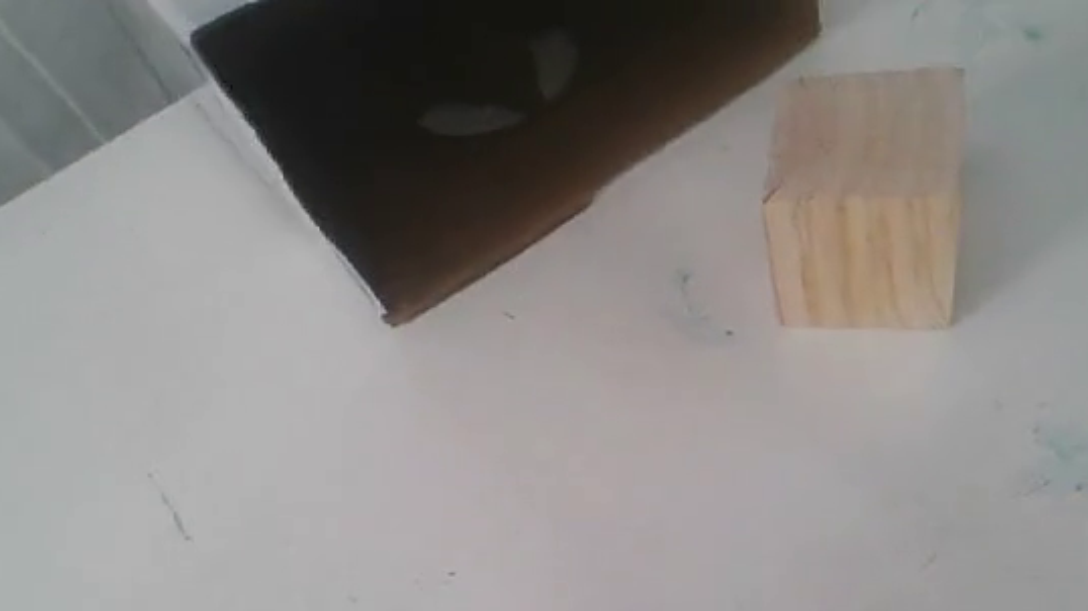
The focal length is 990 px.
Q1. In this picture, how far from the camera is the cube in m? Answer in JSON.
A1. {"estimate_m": 0.324}

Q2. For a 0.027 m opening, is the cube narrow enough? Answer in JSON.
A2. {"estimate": false}

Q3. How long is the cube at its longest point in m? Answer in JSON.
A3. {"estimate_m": 0.086}

